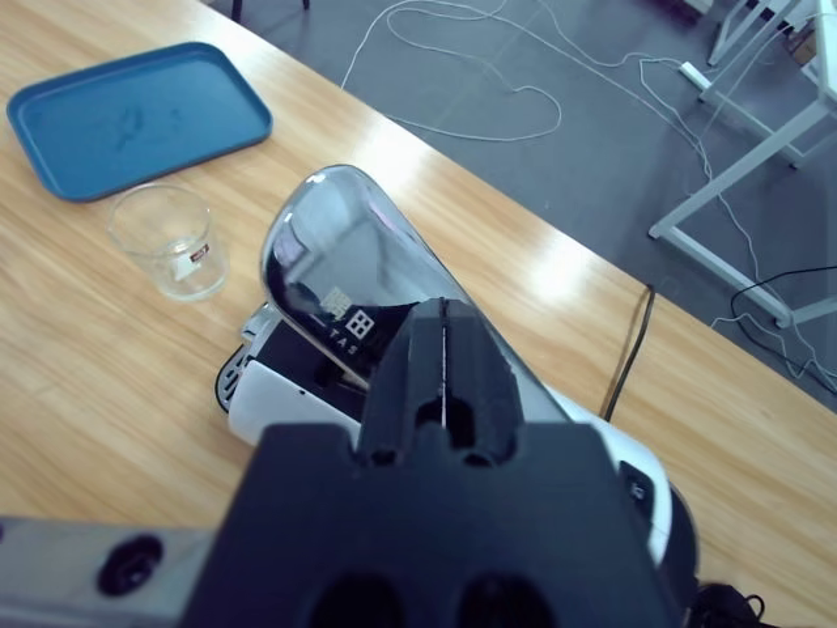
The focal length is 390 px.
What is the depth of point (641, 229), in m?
1.653
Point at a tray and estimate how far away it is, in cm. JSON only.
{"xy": [100, 130], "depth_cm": 40.4}
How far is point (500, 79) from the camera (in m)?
1.782
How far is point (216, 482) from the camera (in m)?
0.319
